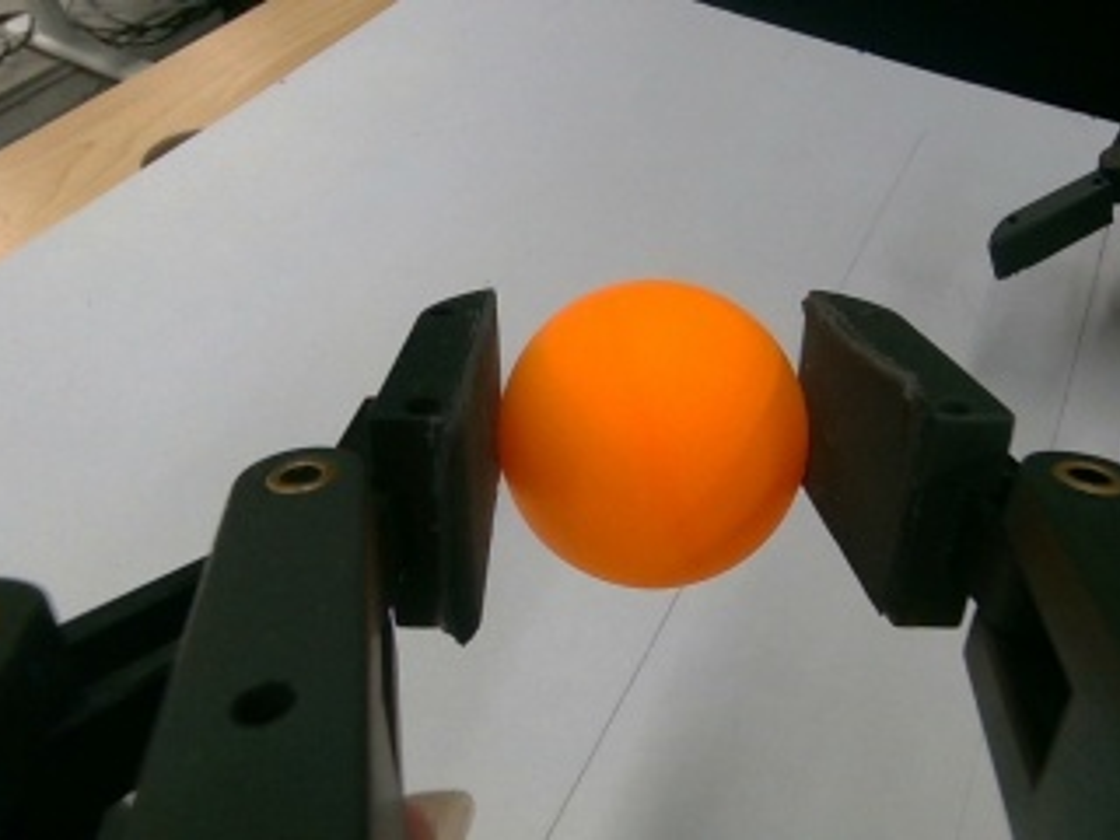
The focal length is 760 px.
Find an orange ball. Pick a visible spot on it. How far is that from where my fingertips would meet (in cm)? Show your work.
Where the fingertips would meet: at (634, 387), depth ≈ 10.8 cm
Orange ball: at (649, 414), depth ≈ 9.2 cm
Forward = object depth - fingertip depth = 9.2 - 10.8 = -1.6 cm
Right of the fingertips ≈ 0.1 cm
Down from the fingertips ≈ 0.4 cm
Total distance = √(forward² + right² + down²) = √((-1.6)² + 0.1² + 0.4²) = 1.7 cm
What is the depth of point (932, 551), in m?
0.085
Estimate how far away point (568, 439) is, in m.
0.095
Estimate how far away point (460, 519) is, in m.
0.084
